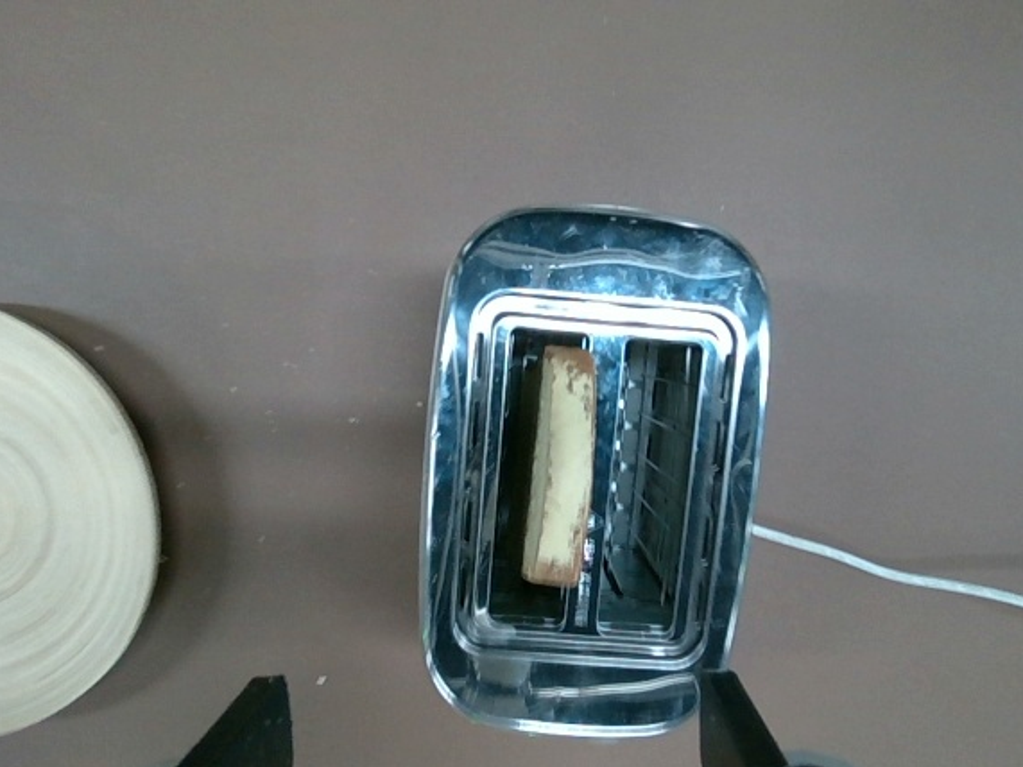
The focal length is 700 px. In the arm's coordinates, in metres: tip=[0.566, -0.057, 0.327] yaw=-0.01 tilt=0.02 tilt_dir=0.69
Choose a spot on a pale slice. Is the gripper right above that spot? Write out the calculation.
Pale slice: at (559, 488)
Spot straight below the gripper: (509, 522)
Error right in the picture ≈ 0.021 m
Error up in the picture ≈ 0.026 m
Picture right, in the arm's axes = (cos(yaw), sin(yaw)) = (cos(-0.01), sin(-0.01)) = (1.000, -0.010)
Picture up, in the arm's axes = (-sin(yaw), cos(yaw)) = (0.010, 1.000)
Move = error right * picture right + error up * picture up = 0.021 * (1.000, -0.010) + 0.026 * (0.010, 1.000) = (0.021, 0.026) m
New position = tip + move = (0.566, -0.057) + (0.021, 0.026) = (0.587, -0.031) m
Distance to move = sqrt(0.021^2 + 0.026^2) = 0.033 m
Lined up (within 0.02 m)? 0.033 >= 0.02, so no
